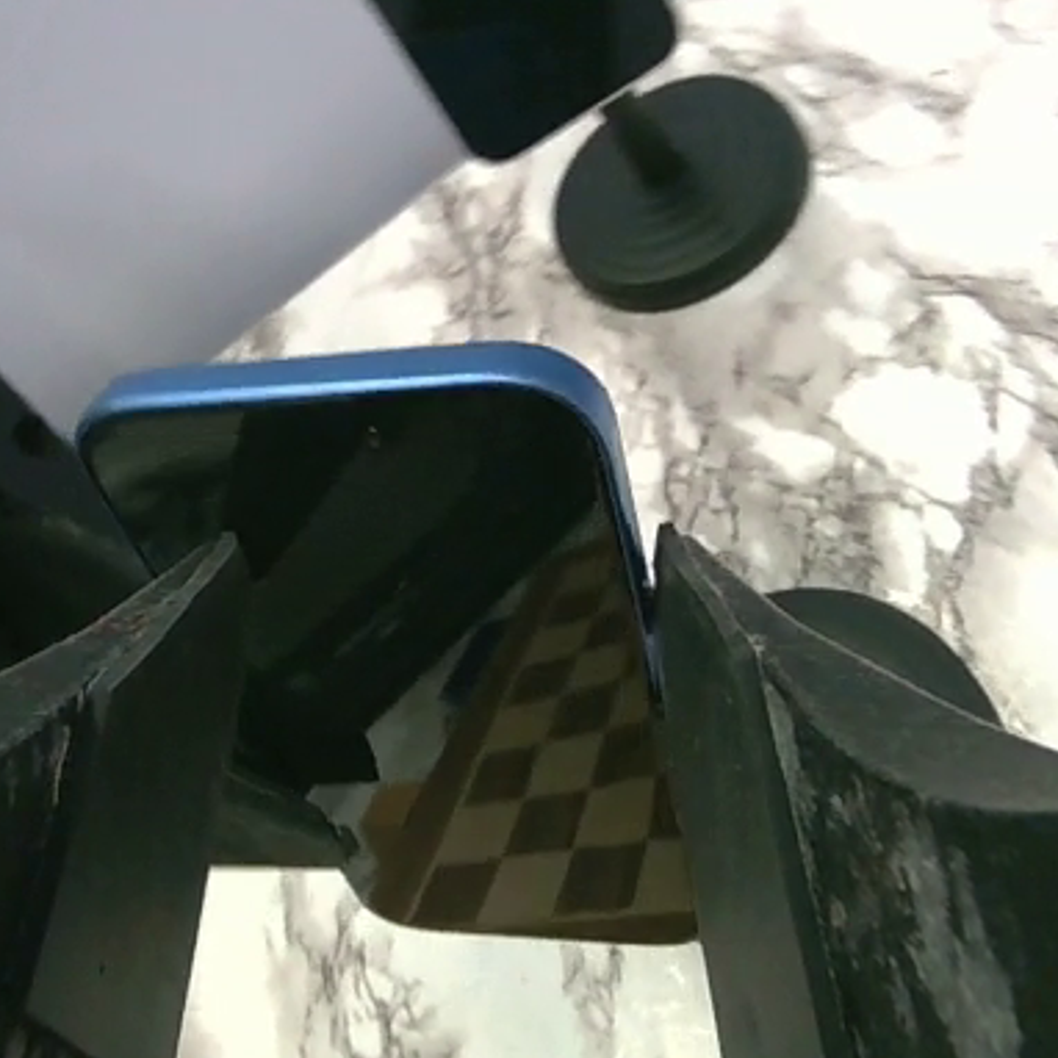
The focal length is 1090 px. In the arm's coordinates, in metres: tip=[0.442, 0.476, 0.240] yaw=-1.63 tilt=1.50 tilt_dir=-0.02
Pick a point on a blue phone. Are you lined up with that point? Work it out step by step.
Blue phone: pixel (353, 444)
Where the gripper would land, going straight down: (450, 562)
Offset right in the image ≈ 0.000 m
Offset up in the image ≈ 0.005 m
Image right, in the arm's axes = (cos(yaw), sin(yaw)) = (cos(-1.63), sin(-1.63)) = (-0.059, -0.998)
Image up, in the arm's axes = (-sin(yaw), cos(yaw)) = (0.998, -0.059)
Move = offset right × image right + offset up × image up = 0.000 × (-0.059, -0.998) + 0.005 × (0.998, -0.059) = (0.005, 0.000) m
New position = tip + move = (0.442, 0.476) + (0.005, 0.000) = (0.447, 0.476) m
Length of the move = √(0.005² + 0.000²) = 0.005 m
Lined up (within 0.02 m)? 0.005 < 0.02, so yes
